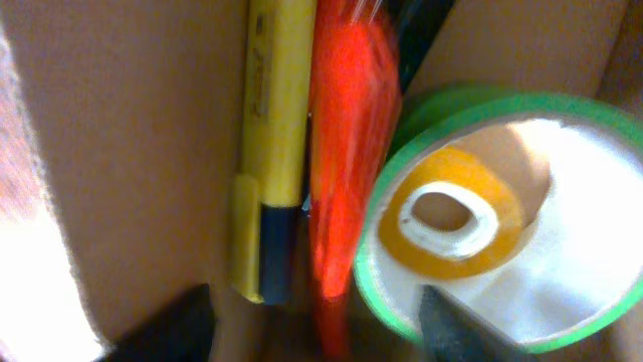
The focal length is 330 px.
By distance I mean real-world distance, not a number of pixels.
### dist the spot at (x=609, y=53) to the spot at (x=583, y=174)?
47 millimetres

### What's the camera's distance to the spot at (x=561, y=61)?
121 millimetres

### Work out whether the spot at (x=583, y=174) or the spot at (x=283, y=31) is the more distant one.
the spot at (x=583, y=174)

### whats closer to the camera the spot at (x=21, y=335) or the spot at (x=583, y=334)
the spot at (x=583, y=334)

### Find the distance between the spot at (x=547, y=341) and the camera.
107 millimetres

